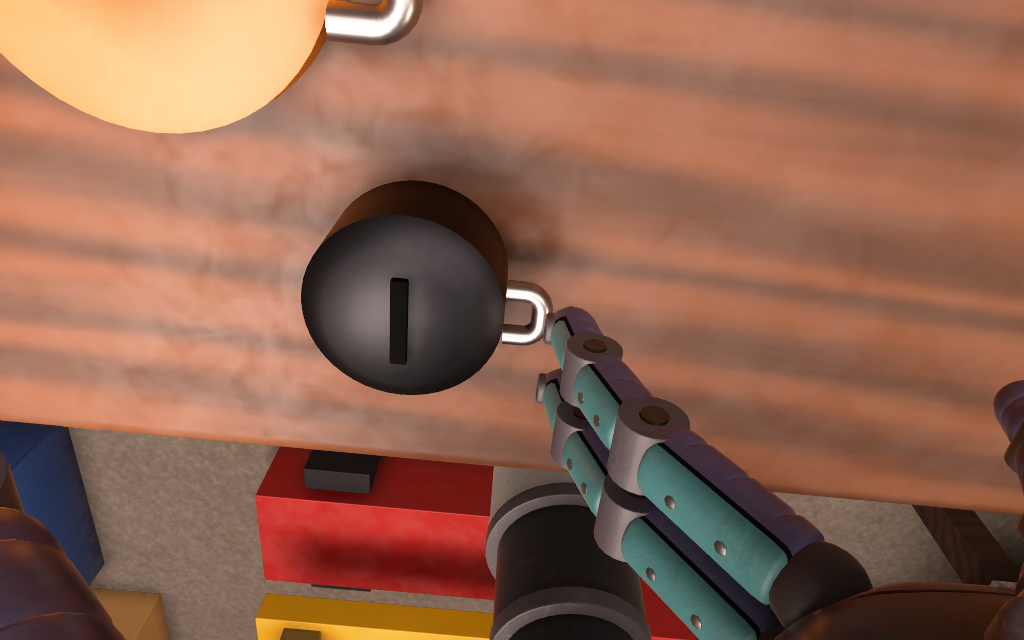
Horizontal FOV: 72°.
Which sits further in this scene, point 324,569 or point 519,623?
point 324,569

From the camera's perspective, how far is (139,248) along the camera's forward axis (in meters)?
0.372

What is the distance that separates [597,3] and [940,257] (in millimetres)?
219

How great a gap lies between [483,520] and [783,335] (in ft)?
3.172

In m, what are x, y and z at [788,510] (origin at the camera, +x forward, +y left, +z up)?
(0.095, -0.038, -0.026)

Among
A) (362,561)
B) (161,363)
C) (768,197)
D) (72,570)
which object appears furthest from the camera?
(362,561)

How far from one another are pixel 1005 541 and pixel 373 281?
5.390 ft

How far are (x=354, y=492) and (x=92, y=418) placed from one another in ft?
2.916

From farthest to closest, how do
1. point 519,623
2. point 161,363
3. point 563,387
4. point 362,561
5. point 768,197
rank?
point 362,561
point 519,623
point 161,363
point 768,197
point 563,387

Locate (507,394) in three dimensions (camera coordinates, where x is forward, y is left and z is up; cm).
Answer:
(41.1, 0.3, -4.4)

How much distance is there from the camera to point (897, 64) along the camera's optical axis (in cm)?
31.6

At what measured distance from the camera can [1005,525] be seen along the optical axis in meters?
1.428

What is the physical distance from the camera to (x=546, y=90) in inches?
12.86

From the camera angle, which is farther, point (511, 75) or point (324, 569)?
point (324, 569)

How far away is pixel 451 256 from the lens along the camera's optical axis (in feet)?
1.013

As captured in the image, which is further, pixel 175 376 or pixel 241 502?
pixel 241 502

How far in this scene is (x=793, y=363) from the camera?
39.4 cm

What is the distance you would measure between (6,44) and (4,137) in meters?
0.060

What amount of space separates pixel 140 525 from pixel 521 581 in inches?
49.36

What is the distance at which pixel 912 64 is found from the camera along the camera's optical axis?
0.316 m

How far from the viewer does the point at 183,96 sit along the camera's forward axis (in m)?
0.310

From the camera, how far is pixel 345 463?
1.279 m

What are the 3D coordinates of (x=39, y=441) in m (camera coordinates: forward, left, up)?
(1.296, 0.877, -0.225)
